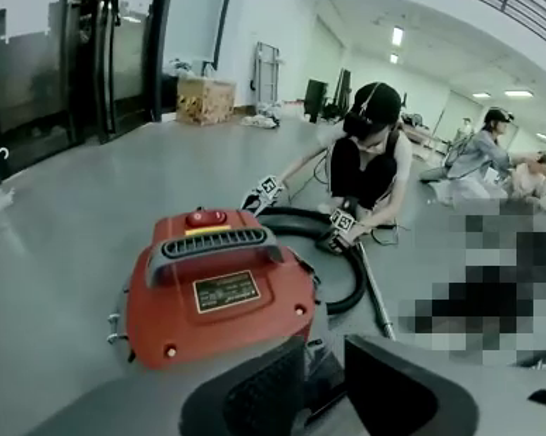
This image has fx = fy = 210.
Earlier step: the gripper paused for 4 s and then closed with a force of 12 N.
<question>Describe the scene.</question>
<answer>A red machine with a grey handle sits on a grey floor, with a black hose beside it. A person in a black cap crouches behind it, wearing gloves with square black-and-white markers. Other people are sitting further back in the bright room, and the gripper's dark jaws show at the bottom.</answer>
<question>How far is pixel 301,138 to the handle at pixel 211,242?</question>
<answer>~2.64 m</answer>
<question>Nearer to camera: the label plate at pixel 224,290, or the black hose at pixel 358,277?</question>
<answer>The label plate sits closer.</answer>
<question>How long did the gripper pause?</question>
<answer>The gripper paused for 4 s.</answer>
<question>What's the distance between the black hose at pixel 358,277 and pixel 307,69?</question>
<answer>Close to 5.14 m.</answer>
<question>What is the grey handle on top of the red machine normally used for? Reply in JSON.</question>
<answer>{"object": "grey handle", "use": "lifting and carrying the machine"}</answer>
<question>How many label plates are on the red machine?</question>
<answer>There is one label plate on the red machine.</answer>
